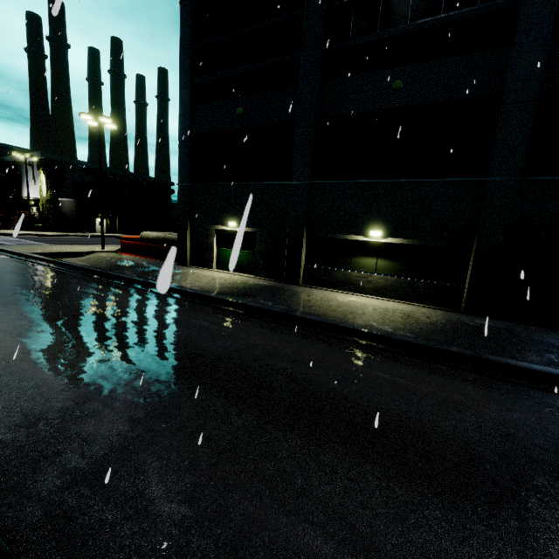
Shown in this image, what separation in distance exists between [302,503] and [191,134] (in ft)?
61.0

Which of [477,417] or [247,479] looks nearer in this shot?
[247,479]

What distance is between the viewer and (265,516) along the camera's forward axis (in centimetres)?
277

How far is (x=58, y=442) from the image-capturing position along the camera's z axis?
11.5ft

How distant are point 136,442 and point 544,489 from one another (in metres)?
5.01

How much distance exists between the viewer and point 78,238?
36.7 meters

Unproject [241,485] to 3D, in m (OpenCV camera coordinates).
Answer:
(-0.42, 2.28, 3.09)

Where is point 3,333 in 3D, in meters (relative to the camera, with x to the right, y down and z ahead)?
(-6.40, 1.25, 6.49)

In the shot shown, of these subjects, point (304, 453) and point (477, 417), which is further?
point (477, 417)

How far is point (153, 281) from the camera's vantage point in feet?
39.1

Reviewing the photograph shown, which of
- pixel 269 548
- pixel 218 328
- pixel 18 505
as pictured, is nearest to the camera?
pixel 269 548

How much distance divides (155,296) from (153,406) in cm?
708

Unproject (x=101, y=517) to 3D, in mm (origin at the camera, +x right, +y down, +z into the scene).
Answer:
(-1687, 2259, 2652)

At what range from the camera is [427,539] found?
267 cm

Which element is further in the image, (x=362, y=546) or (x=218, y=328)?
(x=218, y=328)

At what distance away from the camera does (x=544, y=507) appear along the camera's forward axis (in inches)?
122

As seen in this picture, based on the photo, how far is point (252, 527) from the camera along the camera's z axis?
105 inches

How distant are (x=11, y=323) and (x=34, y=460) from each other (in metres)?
5.63

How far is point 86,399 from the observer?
4.35 metres

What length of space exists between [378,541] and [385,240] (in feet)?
36.7

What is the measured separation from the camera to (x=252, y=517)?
276 centimetres

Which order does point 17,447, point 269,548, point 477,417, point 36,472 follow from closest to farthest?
point 269,548, point 36,472, point 17,447, point 477,417

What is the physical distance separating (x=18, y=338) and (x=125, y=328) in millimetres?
2096
